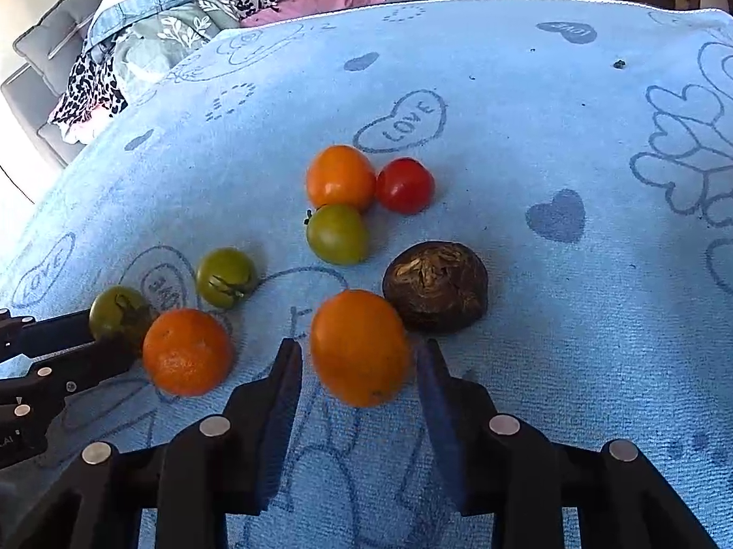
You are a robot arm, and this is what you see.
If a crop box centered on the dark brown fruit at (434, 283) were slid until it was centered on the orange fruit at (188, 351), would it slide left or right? left
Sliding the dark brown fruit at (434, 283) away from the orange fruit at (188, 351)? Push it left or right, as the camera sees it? right
